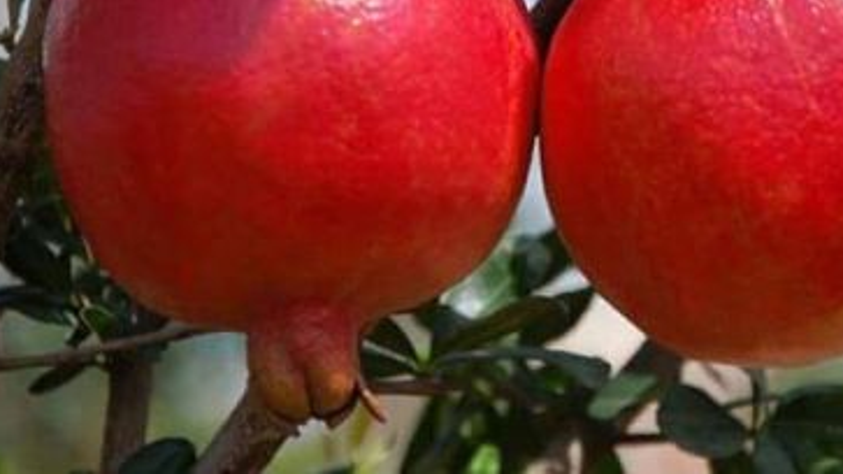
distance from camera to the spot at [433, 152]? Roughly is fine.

about 0.68 m

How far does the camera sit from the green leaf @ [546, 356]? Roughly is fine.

about 0.88 m

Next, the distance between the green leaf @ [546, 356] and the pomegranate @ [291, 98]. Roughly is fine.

about 0.22 m

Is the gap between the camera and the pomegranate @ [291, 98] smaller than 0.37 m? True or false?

false

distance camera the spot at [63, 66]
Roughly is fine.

about 0.70 m

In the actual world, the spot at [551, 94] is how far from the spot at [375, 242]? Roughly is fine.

about 0.05 m

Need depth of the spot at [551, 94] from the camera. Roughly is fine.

about 0.71 m

